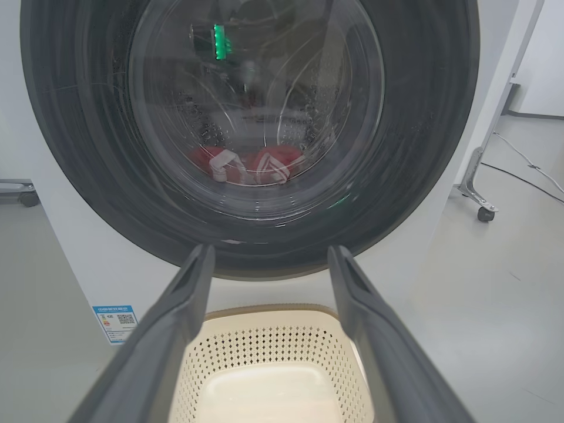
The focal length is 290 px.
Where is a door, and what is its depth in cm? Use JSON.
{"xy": [77, 147], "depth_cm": 29.8}
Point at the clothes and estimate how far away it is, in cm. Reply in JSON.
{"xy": [252, 164], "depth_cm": 47.1}
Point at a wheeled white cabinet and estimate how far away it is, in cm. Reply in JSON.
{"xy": [26, 197], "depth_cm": 96.8}
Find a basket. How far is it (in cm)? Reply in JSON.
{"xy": [270, 308], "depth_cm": 49.4}
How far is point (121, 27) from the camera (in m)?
0.282
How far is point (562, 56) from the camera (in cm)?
234.8
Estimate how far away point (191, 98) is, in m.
0.380
